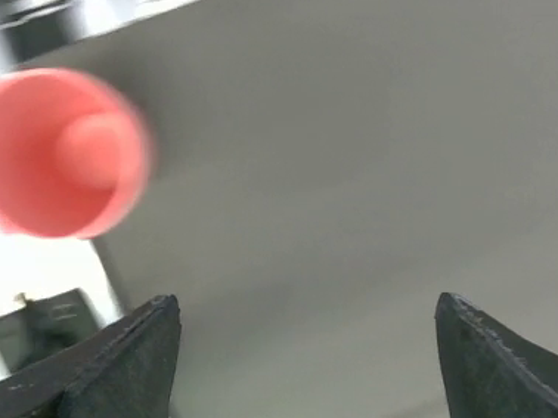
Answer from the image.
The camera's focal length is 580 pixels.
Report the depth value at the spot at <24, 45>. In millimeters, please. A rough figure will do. About 363 mm.
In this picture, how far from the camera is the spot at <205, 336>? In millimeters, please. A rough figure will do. About 384 mm.
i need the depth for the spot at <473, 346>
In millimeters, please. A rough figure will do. About 112 mm.
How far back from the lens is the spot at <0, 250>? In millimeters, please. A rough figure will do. About 369 mm.
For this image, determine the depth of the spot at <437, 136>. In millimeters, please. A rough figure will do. About 371 mm.
